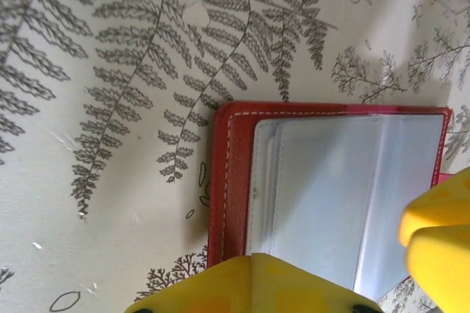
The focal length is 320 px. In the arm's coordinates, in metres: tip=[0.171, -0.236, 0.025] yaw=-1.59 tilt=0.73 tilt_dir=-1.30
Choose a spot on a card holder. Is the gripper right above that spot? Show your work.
Card holder: pixel (336, 179)
Spot straight below the gripper: (225, 253)
Gap right in the picture ≈ 0.046 m
Gap up in the picture ≈ 0.016 m
Picture right, in the arm's axes = (cos(yaw), sin(yaw)) = (cos(-1.59), sin(-1.59)) = (-0.019, -1.000)
Picture up, in the arm's axes = (-sin(yaw), cos(yaw)) = (1.000, -0.019)
Move = gap right × picture right + gap up × picture up = 0.046 × (-0.019, -1.000) + 0.016 × (1.000, -0.019) = (0.015, -0.046) m
Goal = tip + move = (0.171, -0.236) + (0.015, -0.046) = (0.186, -0.282) m
Length of the move = √(0.015² + (-0.046)²) = 0.048 m
Lined up (within 0.02 m)? 0.048 ≥ 0.02, so no
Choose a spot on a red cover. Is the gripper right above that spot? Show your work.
Red cover: pixel (237, 118)
Spot straight below the gripper: (225, 253)
Gap right in the picture ≈ 0.000 m
Gap up in the picture ≈ 0.045 m
Picture right, in the arm's axes = (cos(yaw), sin(yaw)) = (cos(-1.59), sin(-1.59)) = (-0.019, -1.000)
Picture up, in the arm's axes = (-sin(yaw), cos(yaw)) = (1.000, -0.019)
Move = gap right × picture right + gap up × picture up = 0.000 × (-0.019, -1.000) + 0.045 × (1.000, -0.019) = (0.045, -0.001) m
Goal = tip + move = (0.171, -0.236) + (0.045, -0.001) = (0.216, -0.237) m
Length of the move = √(0.045² + (-0.001)²) = 0.045 m
Lined up (within 0.02 m)? 0.045 ≥ 0.02, so no
